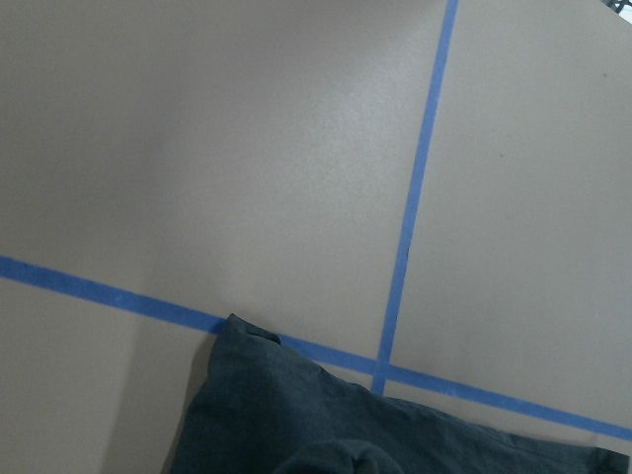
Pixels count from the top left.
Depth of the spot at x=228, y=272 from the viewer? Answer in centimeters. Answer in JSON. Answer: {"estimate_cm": 27.0}
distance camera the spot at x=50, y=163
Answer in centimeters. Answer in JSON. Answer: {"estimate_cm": 24.0}
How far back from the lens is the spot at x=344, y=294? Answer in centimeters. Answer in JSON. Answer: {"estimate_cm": 29.9}
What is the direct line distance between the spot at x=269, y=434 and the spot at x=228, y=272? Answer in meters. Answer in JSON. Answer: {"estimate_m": 0.092}
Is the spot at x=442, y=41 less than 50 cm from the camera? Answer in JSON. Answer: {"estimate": true}
